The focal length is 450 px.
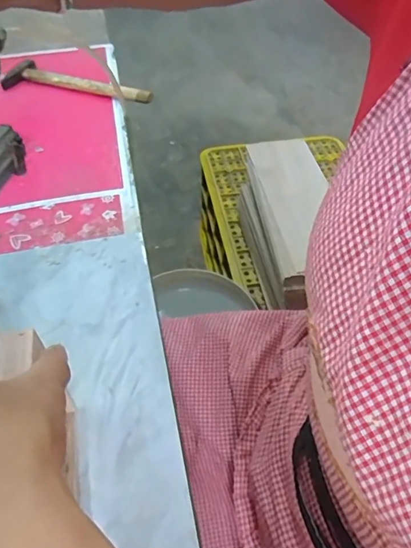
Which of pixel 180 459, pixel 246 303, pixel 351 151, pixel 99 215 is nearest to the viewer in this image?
pixel 351 151

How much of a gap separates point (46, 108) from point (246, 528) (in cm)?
59.6

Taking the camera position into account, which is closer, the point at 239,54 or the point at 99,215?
the point at 99,215

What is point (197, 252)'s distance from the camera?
1.435m

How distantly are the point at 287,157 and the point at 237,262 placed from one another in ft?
0.858

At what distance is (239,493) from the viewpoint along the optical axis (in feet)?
1.469

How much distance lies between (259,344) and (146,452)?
0.180 m

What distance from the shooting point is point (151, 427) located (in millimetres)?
372

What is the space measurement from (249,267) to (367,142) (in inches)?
29.25

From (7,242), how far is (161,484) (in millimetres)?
315

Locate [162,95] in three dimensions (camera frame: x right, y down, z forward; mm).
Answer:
(-193, -806, 1975)

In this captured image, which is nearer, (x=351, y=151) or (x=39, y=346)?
(x=351, y=151)

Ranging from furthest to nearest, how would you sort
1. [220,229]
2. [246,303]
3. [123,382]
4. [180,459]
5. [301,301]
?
[220,229], [246,303], [301,301], [123,382], [180,459]

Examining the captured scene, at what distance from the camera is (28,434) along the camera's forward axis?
0.202 metres

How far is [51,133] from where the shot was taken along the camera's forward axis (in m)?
0.626

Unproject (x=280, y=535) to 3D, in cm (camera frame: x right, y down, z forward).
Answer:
(5.7, 19.7, 36.6)

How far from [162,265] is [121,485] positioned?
103.8 centimetres

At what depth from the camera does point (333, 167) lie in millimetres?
1162

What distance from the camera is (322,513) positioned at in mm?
331

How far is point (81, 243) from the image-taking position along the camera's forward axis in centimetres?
48.9

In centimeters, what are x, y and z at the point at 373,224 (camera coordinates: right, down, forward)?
(7.5, -2.2, 19.8)

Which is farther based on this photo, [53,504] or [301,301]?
[301,301]

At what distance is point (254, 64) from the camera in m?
2.182
